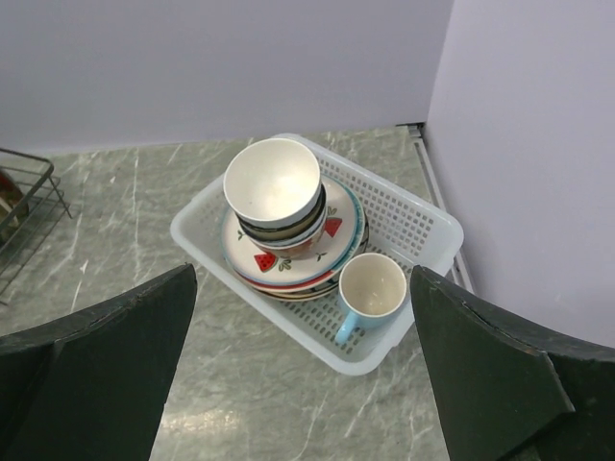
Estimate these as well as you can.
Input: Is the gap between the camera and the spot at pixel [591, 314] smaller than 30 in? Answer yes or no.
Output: yes
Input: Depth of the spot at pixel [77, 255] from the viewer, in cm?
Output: 64.1 cm
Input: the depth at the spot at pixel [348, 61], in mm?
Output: 669 mm
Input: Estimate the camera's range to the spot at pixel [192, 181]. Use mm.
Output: 727 mm
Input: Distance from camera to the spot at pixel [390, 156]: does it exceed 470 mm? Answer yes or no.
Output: yes
